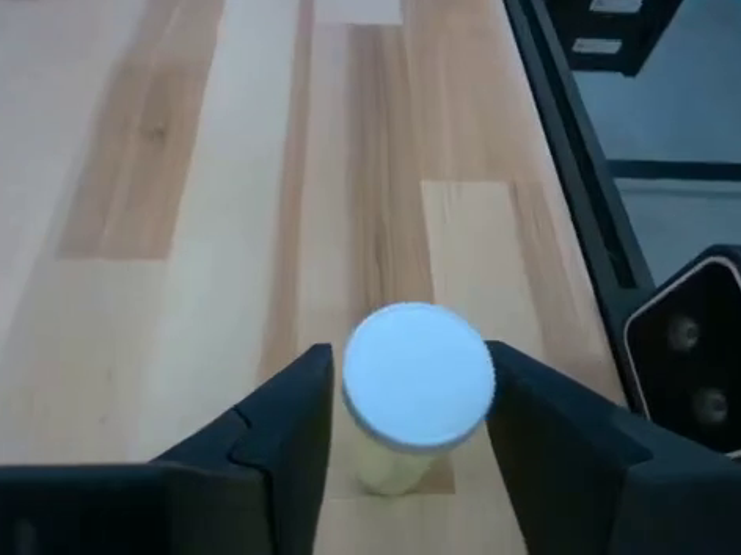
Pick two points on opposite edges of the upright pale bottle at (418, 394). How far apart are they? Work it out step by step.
Physical size: about 2.5 cm
Edges: (346, 407), (494, 382)
Size in pixels = sqrt((494 - 346)^2 + (407 - 382)^2) = 150 px
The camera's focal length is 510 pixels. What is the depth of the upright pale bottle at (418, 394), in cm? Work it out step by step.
Depth = focal length * physical size / size in pixels = 510 * 2.5 / 150 = 8.5 cm
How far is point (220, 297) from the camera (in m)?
0.164
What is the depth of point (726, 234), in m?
1.282
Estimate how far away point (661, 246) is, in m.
1.255
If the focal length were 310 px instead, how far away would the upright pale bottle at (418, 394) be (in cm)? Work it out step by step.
Depth = focal length * physical size / size in pixels = 310 * 2.5 / 150 = 5.2 cm
